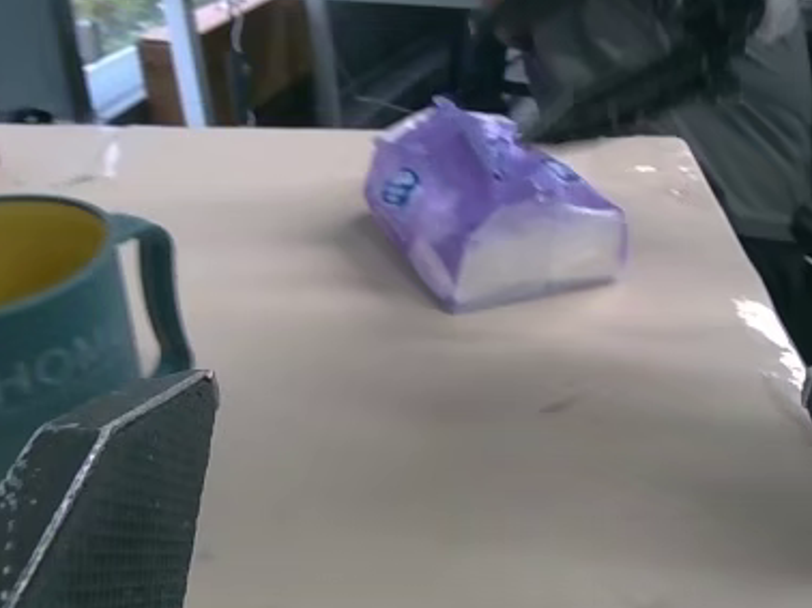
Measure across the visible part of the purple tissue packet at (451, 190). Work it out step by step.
Physical span ~ 12.2 cm
Opposite edges: (383, 133), (567, 288)
Span in the image = sqrt((567 - 383)**2 + (288 - 133)**2) = 241 px
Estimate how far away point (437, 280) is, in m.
0.378
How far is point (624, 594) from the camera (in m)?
0.247
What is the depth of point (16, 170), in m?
0.526
